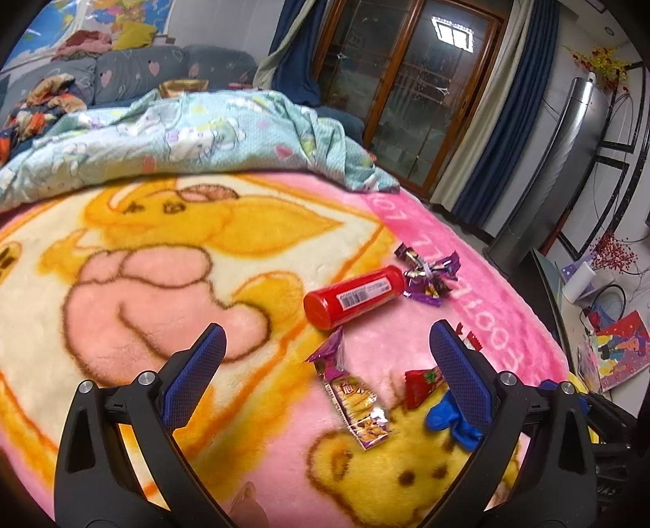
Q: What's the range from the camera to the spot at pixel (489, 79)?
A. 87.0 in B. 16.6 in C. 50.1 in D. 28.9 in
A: C
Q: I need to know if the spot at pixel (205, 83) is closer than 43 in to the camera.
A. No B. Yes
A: B
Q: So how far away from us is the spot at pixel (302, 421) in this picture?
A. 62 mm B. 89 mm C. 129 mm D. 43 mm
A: C
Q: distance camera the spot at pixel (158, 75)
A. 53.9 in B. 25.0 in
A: A
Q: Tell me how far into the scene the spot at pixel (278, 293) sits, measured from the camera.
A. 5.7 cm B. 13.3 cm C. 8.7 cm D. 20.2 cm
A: D
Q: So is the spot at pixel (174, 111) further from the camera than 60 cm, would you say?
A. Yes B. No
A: B
